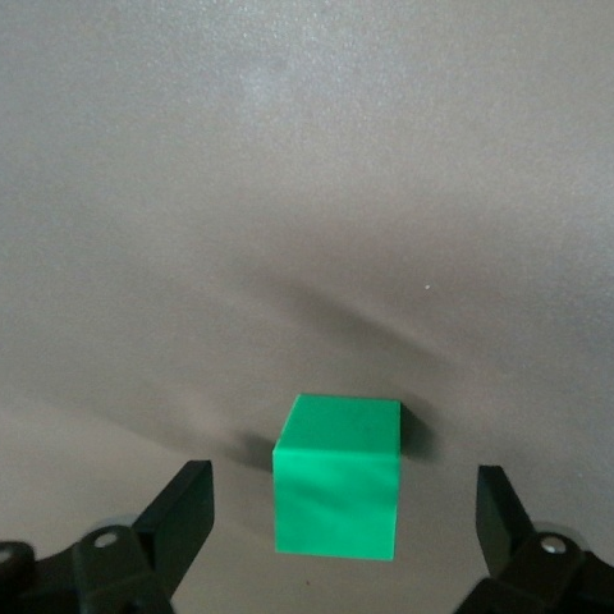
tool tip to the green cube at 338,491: 3.6 cm
